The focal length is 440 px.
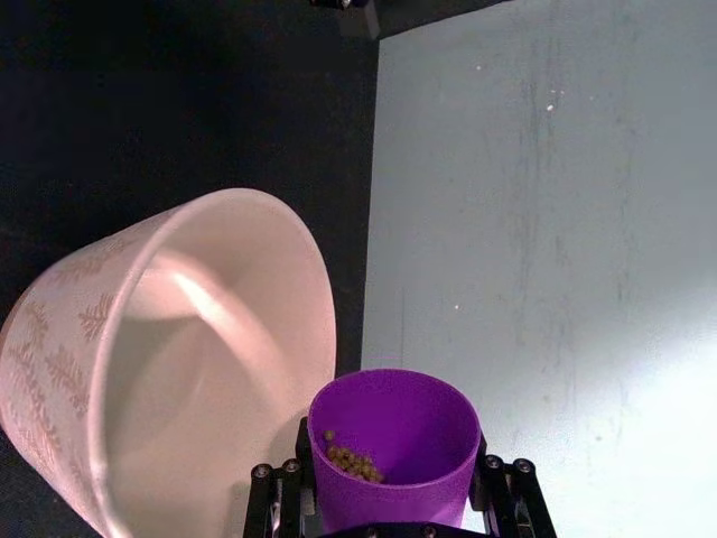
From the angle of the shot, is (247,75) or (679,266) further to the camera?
(679,266)

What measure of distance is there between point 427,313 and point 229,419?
554 millimetres

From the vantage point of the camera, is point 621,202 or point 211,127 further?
point 621,202

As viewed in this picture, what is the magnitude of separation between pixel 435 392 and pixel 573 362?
57.4cm

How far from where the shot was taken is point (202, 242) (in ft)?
0.63

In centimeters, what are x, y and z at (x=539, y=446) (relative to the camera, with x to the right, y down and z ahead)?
(26.9, 26.3, 65.0)

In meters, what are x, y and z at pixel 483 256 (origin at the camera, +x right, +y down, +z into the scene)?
(0.203, -0.022, 0.715)

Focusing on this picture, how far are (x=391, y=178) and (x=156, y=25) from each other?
60.4cm

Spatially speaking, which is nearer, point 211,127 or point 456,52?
point 211,127

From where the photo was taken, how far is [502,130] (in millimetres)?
727

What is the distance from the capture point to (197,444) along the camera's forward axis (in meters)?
0.20

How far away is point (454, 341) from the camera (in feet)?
2.35

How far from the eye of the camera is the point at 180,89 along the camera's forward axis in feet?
0.75

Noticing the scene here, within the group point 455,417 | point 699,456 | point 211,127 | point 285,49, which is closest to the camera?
point 455,417

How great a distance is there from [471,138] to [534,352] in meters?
0.36

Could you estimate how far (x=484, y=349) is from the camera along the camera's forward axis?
2.286 ft

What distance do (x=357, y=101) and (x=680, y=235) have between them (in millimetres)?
502

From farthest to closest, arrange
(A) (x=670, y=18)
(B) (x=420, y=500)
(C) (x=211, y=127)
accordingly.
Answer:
(A) (x=670, y=18), (C) (x=211, y=127), (B) (x=420, y=500)

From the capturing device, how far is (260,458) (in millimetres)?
203

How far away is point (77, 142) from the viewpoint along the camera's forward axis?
17.8cm

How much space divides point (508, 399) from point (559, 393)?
0.243 ft

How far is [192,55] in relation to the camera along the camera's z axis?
23.5 centimetres

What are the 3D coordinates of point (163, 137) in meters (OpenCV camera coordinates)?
(-0.097, -0.066, 0.219)
